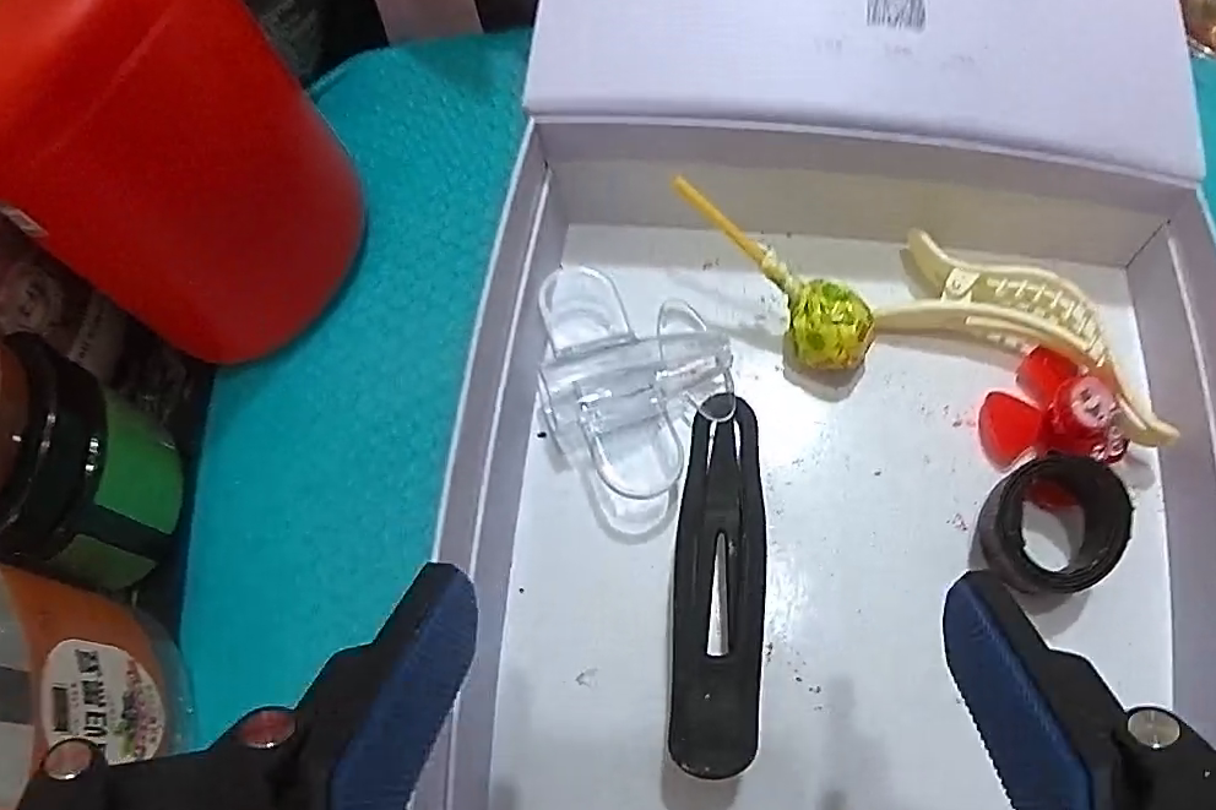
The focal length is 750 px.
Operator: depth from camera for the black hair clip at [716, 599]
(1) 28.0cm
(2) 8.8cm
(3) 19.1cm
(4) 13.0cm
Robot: 3
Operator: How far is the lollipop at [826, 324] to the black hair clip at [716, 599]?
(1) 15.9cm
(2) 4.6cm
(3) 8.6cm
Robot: 3
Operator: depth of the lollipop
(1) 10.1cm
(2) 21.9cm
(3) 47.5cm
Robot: 2
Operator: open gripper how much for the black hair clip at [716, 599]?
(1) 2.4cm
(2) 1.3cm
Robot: 1
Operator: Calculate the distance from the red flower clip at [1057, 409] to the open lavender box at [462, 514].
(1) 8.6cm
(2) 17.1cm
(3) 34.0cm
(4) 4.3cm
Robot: 2
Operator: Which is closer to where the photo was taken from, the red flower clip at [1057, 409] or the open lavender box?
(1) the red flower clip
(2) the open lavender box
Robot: 2
